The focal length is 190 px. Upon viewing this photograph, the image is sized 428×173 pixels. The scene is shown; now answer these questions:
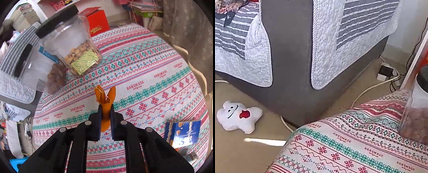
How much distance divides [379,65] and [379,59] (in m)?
0.061

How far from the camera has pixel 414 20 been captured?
102.1 cm

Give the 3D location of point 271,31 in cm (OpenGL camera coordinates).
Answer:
(-14.0, 15.2, -49.9)

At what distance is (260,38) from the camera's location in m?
0.524

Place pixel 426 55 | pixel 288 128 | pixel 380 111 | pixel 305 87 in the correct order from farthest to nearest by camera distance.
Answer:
pixel 426 55
pixel 288 128
pixel 305 87
pixel 380 111

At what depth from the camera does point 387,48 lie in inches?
46.42

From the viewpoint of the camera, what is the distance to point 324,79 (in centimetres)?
56.4

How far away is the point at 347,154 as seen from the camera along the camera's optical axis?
0.348 metres

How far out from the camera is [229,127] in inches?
25.51

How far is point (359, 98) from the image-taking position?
86.9 centimetres

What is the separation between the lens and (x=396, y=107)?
465mm

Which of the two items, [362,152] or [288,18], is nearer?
[362,152]

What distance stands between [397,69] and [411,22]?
31.4cm

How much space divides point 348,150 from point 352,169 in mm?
42

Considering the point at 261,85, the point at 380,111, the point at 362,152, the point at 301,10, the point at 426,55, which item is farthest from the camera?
the point at 426,55

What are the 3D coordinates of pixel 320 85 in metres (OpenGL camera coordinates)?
(-0.002, 0.003, -0.562)

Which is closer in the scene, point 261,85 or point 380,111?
point 380,111

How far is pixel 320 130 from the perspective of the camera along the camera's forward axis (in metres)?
0.390

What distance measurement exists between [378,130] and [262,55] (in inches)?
15.43

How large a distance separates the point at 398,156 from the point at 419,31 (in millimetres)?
951

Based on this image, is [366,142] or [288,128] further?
[288,128]

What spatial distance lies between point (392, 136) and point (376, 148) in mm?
56

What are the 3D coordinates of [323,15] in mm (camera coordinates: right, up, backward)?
(-2, 158, -410)
